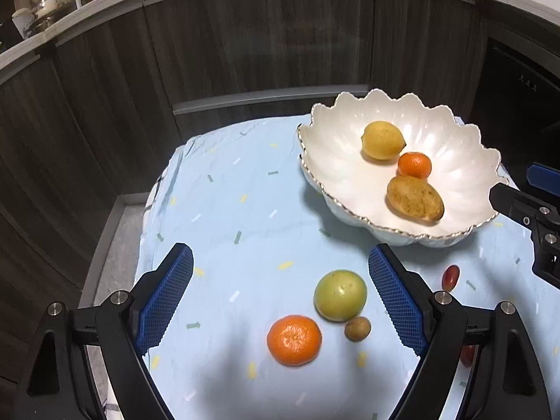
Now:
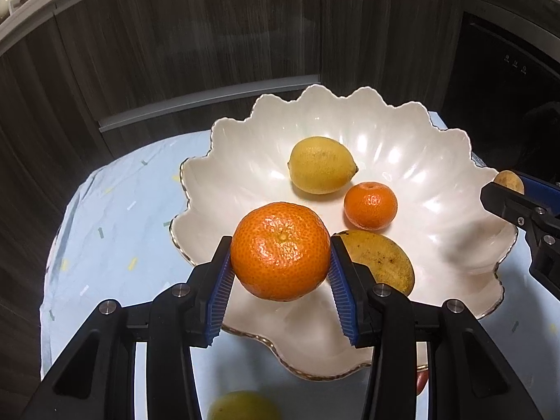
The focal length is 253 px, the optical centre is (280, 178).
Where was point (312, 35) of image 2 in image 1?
[365, 51]
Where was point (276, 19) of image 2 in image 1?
[337, 36]
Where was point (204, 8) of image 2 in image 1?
[280, 20]
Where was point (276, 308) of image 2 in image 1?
hidden
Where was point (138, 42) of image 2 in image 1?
[221, 41]
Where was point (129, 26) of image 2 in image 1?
[214, 27]
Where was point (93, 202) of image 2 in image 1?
[197, 158]
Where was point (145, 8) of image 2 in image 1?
[230, 13]
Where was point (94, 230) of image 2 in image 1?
[203, 176]
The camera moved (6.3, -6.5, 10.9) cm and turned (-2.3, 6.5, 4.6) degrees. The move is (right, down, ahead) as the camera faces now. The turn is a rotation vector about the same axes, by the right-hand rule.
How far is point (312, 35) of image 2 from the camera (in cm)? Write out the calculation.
In image 1: (365, 51)
Lens distortion: too large to triangulate
Depth by eye ≈ 50.0 cm
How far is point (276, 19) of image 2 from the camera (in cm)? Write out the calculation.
In image 1: (337, 36)
Lens distortion: too large to triangulate
Depth by eye ≈ 46.1 cm
